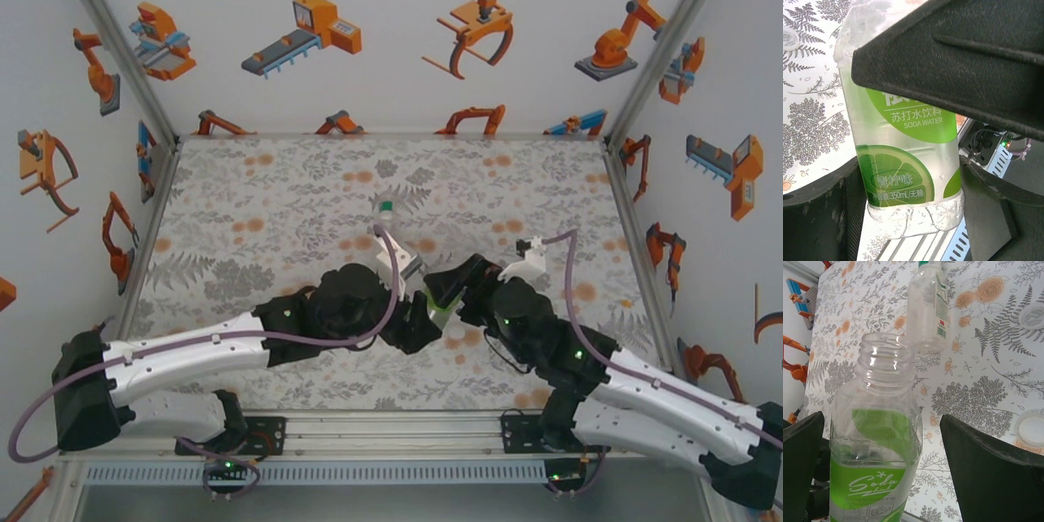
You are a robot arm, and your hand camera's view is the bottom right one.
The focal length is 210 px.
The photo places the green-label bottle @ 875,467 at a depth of 11.9 centimeters.
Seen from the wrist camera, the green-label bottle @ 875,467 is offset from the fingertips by 0.3 centimeters left.
